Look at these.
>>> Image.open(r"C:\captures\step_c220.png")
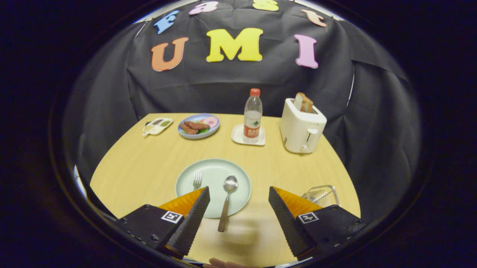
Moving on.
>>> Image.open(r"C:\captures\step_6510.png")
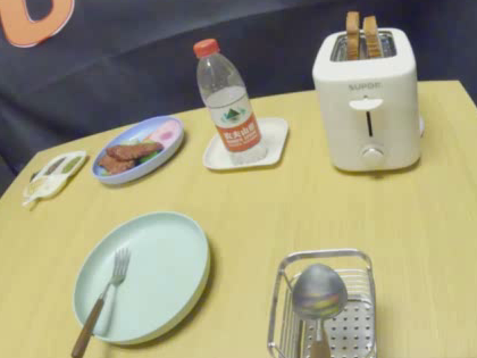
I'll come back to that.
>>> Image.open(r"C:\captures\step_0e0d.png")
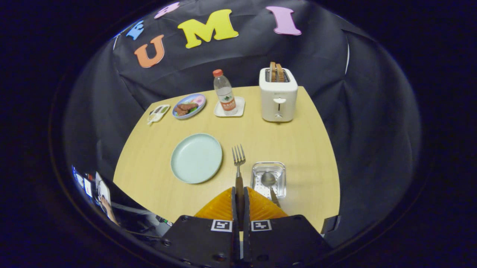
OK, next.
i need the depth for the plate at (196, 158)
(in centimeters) Roughly 40.4 centimetres.
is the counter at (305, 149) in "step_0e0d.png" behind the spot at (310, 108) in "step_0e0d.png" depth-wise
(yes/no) No.
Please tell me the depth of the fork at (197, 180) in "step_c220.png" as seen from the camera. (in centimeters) Roughly 31.1 centimetres.
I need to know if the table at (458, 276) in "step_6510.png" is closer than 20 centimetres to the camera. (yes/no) No.
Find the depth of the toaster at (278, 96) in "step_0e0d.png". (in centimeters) Roughly 34.3 centimetres.
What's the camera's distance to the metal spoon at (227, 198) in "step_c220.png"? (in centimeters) Roughly 26.6 centimetres.
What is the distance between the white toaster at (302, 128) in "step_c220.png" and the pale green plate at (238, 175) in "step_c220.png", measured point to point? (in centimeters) Roughly 25.8 centimetres.
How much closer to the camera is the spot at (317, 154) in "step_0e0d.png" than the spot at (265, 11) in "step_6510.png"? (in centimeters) 41.2 centimetres.
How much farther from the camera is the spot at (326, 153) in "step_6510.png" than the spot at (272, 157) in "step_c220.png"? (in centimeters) 14.4 centimetres.
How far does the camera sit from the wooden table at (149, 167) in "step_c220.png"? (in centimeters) Roughly 33.2 centimetres.
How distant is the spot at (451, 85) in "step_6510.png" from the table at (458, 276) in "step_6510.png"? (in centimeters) Roughly 51.8 centimetres.
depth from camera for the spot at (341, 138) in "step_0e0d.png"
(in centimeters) Roughly 67.8 centimetres.
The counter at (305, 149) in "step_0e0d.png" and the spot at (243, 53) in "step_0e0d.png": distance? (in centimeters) Roughly 67.8 centimetres.
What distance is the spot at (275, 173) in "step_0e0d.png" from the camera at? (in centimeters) Roughly 30.5 centimetres.
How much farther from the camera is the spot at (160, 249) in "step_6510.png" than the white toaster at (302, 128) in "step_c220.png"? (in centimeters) 13.0 centimetres.
